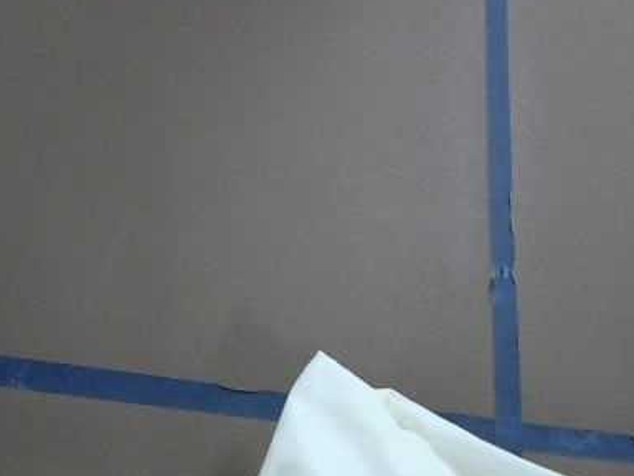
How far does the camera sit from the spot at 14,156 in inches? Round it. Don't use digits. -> Eleven inches.
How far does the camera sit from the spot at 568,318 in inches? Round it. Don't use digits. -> Eleven inches.
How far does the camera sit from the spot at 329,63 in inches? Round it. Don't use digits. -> Twelve inches.
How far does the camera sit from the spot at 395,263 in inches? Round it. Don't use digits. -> Eleven inches.
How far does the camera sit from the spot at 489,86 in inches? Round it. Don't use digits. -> Thirteen inches.
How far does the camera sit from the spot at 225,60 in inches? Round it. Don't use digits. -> Twelve inches.
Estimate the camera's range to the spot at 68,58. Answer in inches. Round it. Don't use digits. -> Eleven inches.
